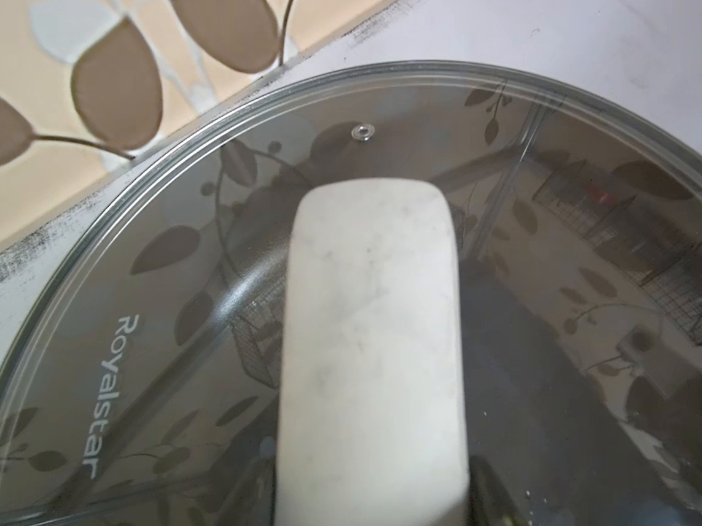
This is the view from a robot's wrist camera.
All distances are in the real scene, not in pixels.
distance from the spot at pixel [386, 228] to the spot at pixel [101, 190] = 31.6 cm.
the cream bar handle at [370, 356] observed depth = 9.1 cm.
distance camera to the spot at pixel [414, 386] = 8.9 cm.
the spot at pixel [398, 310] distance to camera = 9.7 cm.
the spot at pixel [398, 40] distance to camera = 36.0 cm.
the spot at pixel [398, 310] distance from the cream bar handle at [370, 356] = 1.3 cm.
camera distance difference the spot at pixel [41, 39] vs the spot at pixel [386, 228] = 18.1 cm.
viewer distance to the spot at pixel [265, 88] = 36.0 cm.
